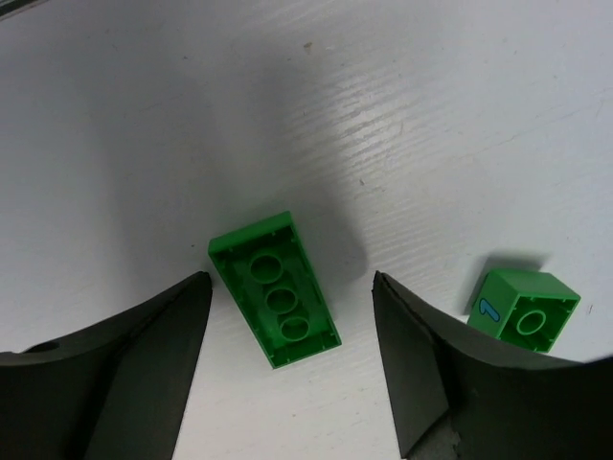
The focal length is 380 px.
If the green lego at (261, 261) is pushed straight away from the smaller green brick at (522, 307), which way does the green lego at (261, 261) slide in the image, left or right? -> Left.
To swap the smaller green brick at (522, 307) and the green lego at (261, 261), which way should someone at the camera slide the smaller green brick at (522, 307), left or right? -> Left.
